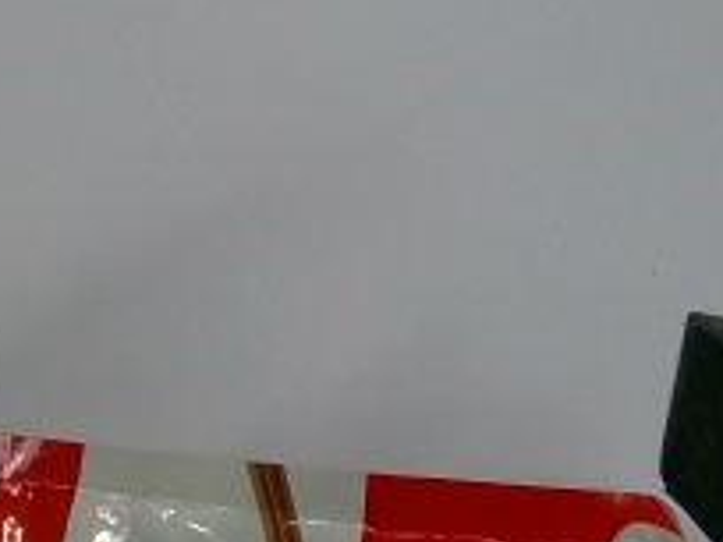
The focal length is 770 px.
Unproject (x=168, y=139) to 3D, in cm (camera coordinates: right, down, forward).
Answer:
(-5.6, -3.8, 22.0)

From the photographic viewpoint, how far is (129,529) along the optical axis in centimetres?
14.3

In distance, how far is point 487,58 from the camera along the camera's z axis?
246 millimetres

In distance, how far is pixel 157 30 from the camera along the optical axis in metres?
0.251

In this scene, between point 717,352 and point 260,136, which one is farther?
point 260,136

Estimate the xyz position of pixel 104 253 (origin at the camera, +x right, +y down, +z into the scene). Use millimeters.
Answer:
(-67, -5, 194)

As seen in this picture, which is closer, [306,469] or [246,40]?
[306,469]

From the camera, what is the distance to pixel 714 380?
0.096 m

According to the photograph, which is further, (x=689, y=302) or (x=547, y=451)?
(x=689, y=302)

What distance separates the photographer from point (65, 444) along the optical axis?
0.151m

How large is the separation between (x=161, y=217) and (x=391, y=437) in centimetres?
8.5

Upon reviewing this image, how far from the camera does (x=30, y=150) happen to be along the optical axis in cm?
21.5

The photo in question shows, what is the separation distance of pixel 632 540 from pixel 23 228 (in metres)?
0.160

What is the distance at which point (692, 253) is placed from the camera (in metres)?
0.203

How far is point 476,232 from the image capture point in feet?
0.670

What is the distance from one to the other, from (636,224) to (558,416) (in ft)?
0.201

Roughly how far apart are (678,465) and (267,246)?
0.389ft

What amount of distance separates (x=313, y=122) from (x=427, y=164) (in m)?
0.036

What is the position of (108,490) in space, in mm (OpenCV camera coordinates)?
(-51, 44, 147)

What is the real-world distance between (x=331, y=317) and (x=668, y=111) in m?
0.119

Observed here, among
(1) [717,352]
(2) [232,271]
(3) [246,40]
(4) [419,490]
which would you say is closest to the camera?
(1) [717,352]

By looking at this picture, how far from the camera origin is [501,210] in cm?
20.9

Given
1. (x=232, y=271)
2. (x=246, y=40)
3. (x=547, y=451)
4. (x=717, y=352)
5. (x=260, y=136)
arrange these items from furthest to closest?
(x=246, y=40) → (x=260, y=136) → (x=232, y=271) → (x=547, y=451) → (x=717, y=352)
